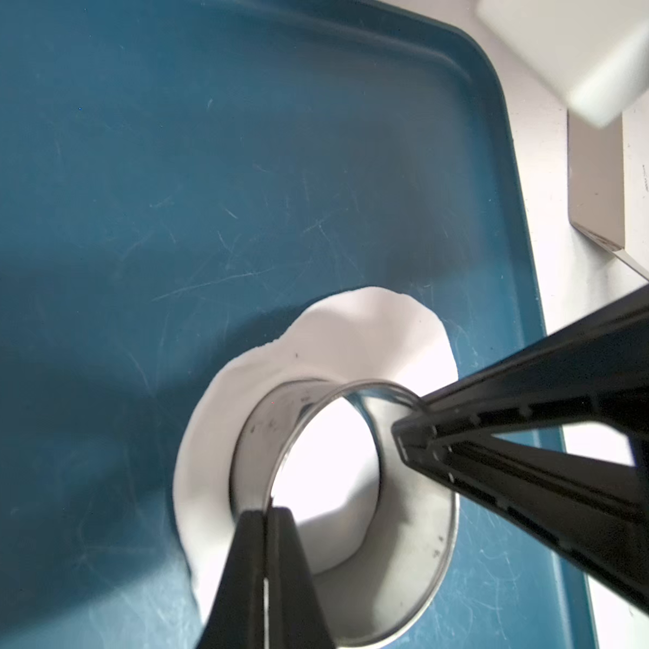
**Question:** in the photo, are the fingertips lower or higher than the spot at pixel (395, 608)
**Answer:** The fingertips are higher in the photo.

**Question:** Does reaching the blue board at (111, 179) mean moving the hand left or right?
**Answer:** The answer is left.

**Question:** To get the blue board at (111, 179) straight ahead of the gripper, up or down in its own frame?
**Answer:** Move the gripper up.

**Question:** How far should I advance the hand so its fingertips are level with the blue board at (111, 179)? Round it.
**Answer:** 6 centimeters or so.

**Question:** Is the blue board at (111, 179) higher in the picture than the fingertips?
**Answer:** Yes.

